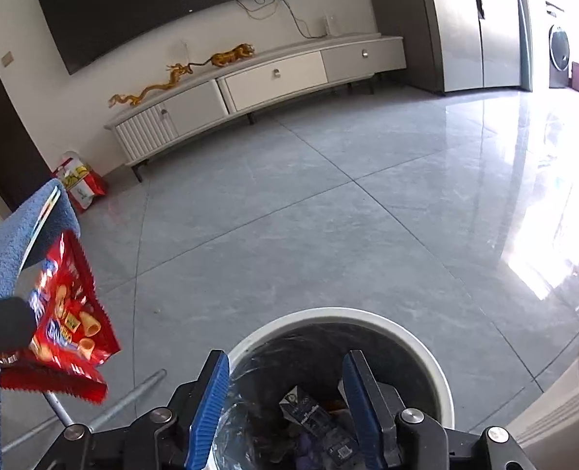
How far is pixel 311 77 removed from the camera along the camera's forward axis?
1.573 m

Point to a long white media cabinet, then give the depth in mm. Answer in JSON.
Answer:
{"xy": [259, 83], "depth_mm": 1512}

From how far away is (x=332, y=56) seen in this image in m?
1.527

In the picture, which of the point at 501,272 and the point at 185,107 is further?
the point at 185,107

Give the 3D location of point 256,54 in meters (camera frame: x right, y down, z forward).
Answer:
(-0.188, -1.104, 1.572)

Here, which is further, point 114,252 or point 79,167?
point 79,167

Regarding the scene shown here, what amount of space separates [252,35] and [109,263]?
152.5 cm

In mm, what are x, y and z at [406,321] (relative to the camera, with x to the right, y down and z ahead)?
(241, 170, 567)

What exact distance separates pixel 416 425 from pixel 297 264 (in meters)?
0.694

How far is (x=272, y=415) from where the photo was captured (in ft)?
1.145

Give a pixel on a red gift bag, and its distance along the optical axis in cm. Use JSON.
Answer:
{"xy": [80, 187], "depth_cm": 150.7}

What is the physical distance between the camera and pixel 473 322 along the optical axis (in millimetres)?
520

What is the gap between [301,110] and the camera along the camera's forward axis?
1.719 metres

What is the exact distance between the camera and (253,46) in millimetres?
1600

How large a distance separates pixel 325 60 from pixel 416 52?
0.589 meters

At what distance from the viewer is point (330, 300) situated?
654 mm

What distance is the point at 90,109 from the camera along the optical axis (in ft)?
4.735

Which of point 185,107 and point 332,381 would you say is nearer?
point 332,381

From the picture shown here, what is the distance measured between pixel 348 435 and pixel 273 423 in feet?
0.339
